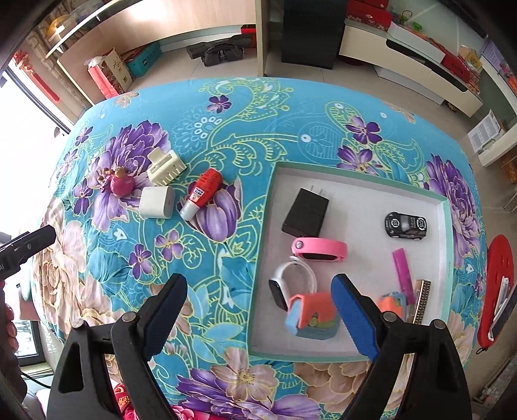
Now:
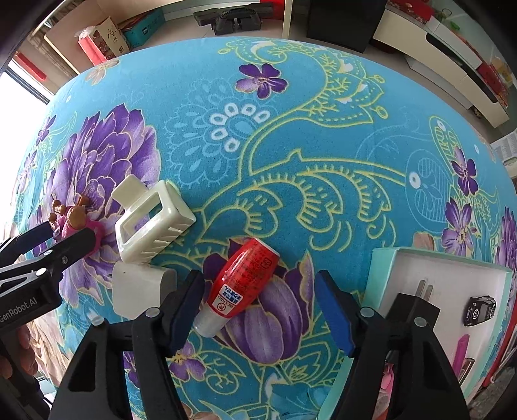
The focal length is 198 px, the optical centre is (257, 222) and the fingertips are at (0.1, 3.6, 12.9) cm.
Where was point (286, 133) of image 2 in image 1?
[229, 127]
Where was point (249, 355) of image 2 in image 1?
[208, 235]
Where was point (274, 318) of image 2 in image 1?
[222, 210]
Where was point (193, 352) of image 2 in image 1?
[177, 238]
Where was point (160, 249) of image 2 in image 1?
[169, 181]
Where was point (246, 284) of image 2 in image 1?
[205, 186]
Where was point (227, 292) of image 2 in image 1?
[196, 190]
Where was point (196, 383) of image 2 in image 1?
[176, 262]
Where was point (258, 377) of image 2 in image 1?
[213, 251]
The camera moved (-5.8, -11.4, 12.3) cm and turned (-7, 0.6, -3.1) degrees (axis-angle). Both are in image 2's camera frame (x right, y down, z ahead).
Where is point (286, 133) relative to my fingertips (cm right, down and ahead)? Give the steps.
Match in image 1: (229, 127)
Lens distortion: too large to triangulate
Estimated depth ≈ 13.3 cm
Right of the camera ≈ 2.1 cm
Down from the camera ≈ -6.5 cm
Offset = (right, down, depth) - fingertips = (2.1, -6.5, 13.3) - (0.1, 3.6, 12.9) = (2.0, -10.1, 0.4) cm
Is that point where the fingertips would close? no
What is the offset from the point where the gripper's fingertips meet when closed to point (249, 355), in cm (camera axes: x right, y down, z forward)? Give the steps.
Match in image 1: (208, 235)
Lens distortion: too large to triangulate
Estimated depth ≈ 12.1 cm
Right of the camera ≈ -0.6 cm
Down from the camera ≈ 9.8 cm
Offset = (right, down, depth) - fingertips = (-0.6, 9.8, 12.1) - (0.1, 3.6, 12.9) = (-0.7, 6.2, -0.8) cm
Is that point where the fingertips would close? no
